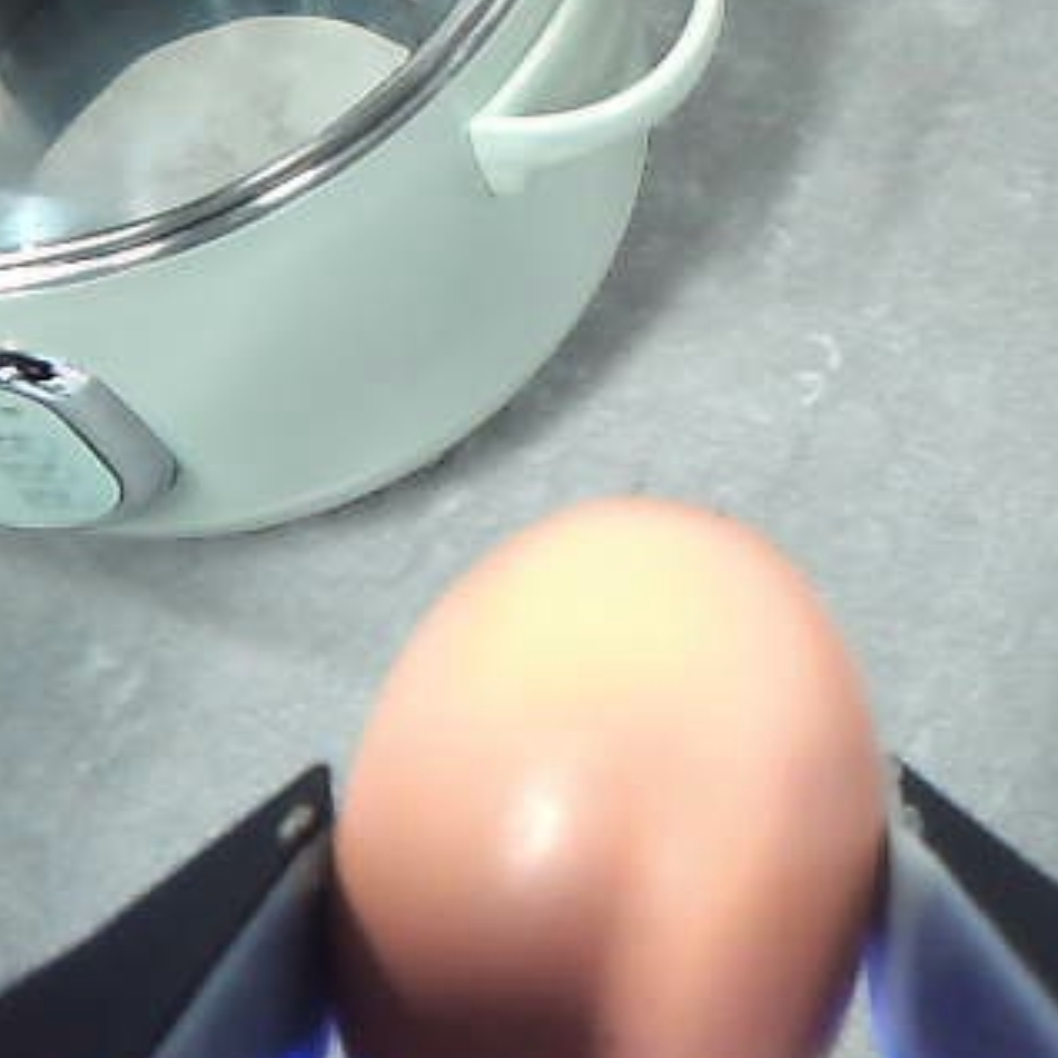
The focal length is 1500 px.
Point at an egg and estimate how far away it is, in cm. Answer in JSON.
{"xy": [612, 836], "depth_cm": 9.8}
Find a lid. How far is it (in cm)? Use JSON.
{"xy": [1, 35], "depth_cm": 44.0}
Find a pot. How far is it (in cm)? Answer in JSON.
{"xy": [135, 131], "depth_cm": 43.3}
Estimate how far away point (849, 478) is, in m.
0.40
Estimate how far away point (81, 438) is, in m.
0.33
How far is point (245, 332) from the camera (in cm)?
31.3
